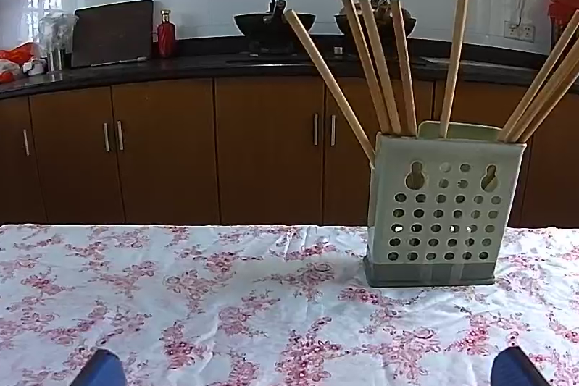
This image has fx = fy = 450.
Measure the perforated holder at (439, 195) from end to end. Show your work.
True size ≈ 15.1 cm
Edge pixels: (438, 284), (450, 125)
Apparent size = √((450 - 438)² + (284 - 125)²) = 159 px
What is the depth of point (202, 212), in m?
1.60
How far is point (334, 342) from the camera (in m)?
0.33
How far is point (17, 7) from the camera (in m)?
1.74
